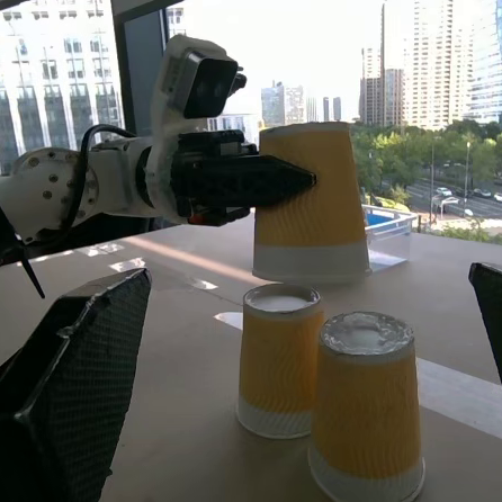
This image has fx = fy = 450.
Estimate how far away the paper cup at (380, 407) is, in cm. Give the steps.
Real size ≈ 5.6 cm
Edges: (314, 407), (418, 407)
Apparent size = 418 − 314 = 104 px
Depth = focal length × real size / apparent size = 450 × 5.6 / 104 = 24.2 cm
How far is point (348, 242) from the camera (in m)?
0.26
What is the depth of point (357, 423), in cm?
23.2
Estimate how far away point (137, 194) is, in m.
0.32
